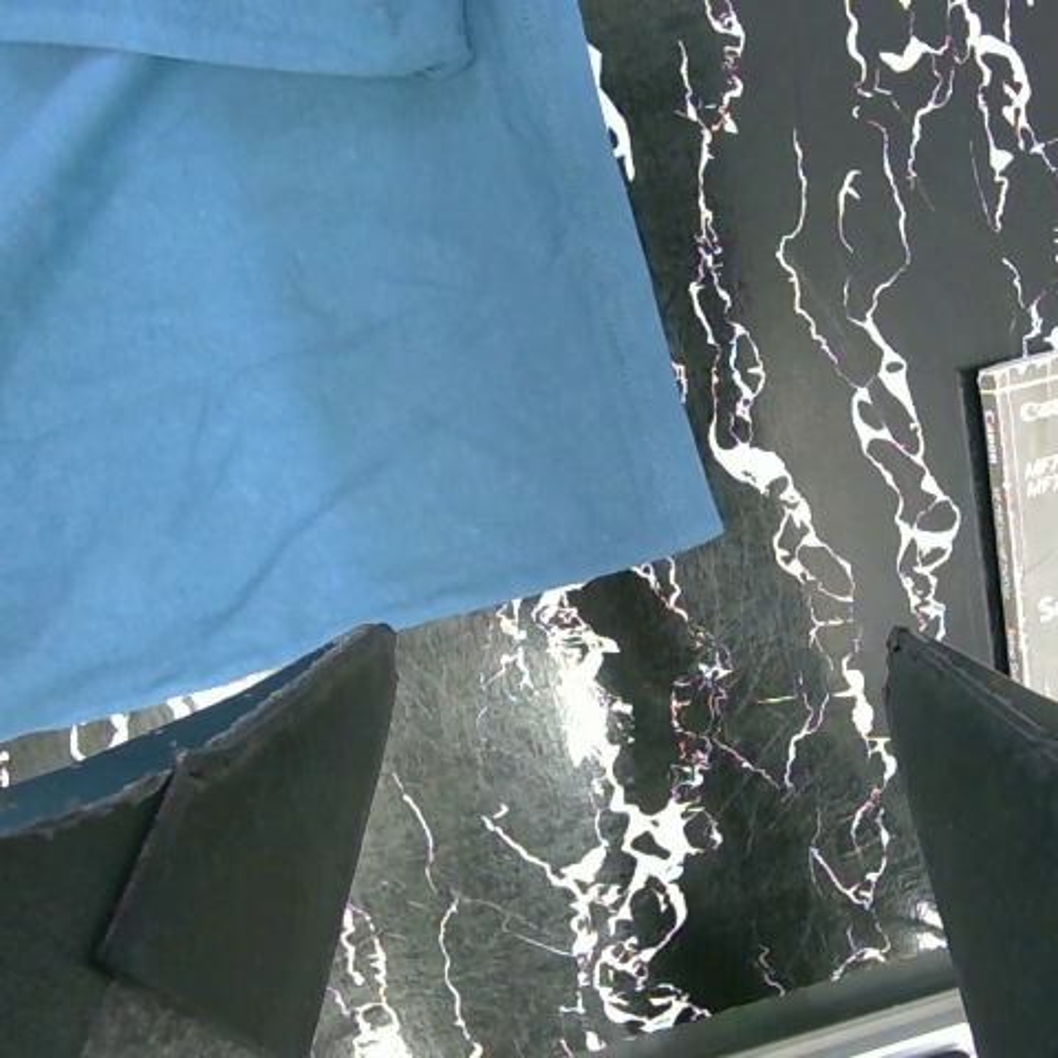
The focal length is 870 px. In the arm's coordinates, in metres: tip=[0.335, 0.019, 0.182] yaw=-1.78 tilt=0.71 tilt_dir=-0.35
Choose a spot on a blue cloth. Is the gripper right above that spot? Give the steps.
Blue cloth: pixel (298, 353)
Spot straight below the gripper: (582, 512)
Offset right in the image ≈ -0.095 m
Offset up in the image ≈ 0.058 m
Image right, in the arm's axes = (cos(yaw), sin(yaw)) = (cos(-1.78), sin(-1.78)) = (-0.208, -0.978)
Image up, in the arm's axes = (-sin(yaw), cos(yaw)) = (0.978, -0.208)
Move = offset right · image right + offset up · image up = -0.095 · (-0.208, -0.978) + 0.058 · (0.978, -0.208) = (0.076, 0.081) m
Goal = tip + move = (0.335, 0.019) + (0.076, 0.081) = (0.411, 0.100) m
Length of the move = √(0.076² + 0.081²) = 0.111 m
Lined up (within 0.02 m)? 0.111 ≥ 0.02, so no
